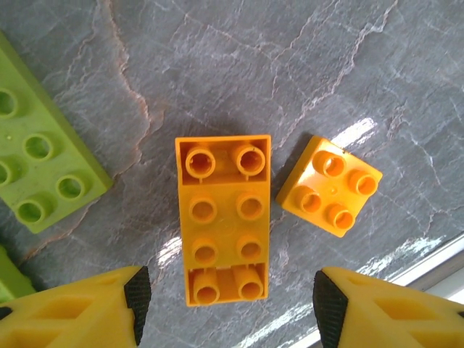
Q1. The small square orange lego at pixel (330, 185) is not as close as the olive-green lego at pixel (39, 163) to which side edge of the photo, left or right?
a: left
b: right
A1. a

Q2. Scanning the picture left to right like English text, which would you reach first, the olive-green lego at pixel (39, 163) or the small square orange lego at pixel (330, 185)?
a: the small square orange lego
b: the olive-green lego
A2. b

